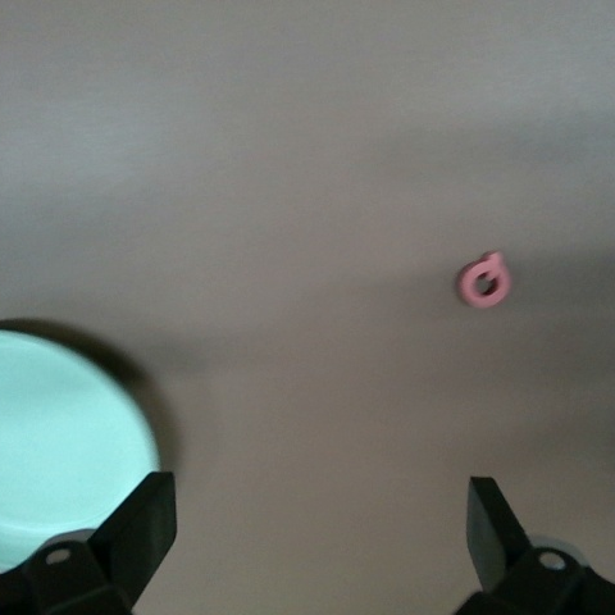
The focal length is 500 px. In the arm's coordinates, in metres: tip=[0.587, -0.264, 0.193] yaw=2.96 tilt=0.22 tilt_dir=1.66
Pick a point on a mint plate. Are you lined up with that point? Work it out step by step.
Mint plate: at (30, 436)
Going straight down, the gripper lands at: (321, 319)
Gap right in the picture: about -0.219 m
Gap up in the picture: about -0.081 m
Picture right, in the arm's axes = (cos(yaw), sin(yaw)) = (cos(2.96), sin(2.96)) = (-0.984, 0.181)
Picture up, in the arm's axes = (-sin(yaw), cos(yaw)) = (-0.181, -0.984)
Move = gap right * picture right + gap up * picture up = -0.219 * (-0.984, 0.181) + (-0.081) * (-0.181, -0.984) = (0.230, 0.040) m
Goal = tip + move = (0.587, -0.264) + (0.230, 0.040) = (0.817, -0.224) m
Distance to move = sqrt(0.230^2 + 0.040^2) = 0.233 m
Lined up (within 0.02 m)? 0.233 >= 0.02, so no
